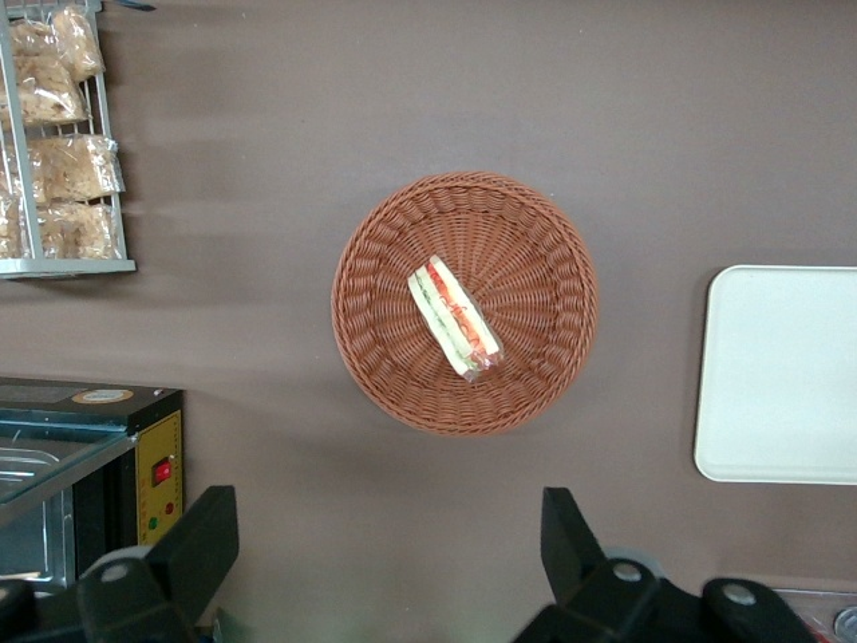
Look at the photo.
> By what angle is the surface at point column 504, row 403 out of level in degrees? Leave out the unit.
49
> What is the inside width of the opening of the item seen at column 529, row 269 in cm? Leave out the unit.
28
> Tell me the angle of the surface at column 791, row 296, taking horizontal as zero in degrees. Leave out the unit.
0
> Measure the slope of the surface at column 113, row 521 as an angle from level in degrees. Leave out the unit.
24
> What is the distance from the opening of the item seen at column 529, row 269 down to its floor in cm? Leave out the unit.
4
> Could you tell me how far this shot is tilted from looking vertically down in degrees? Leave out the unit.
7
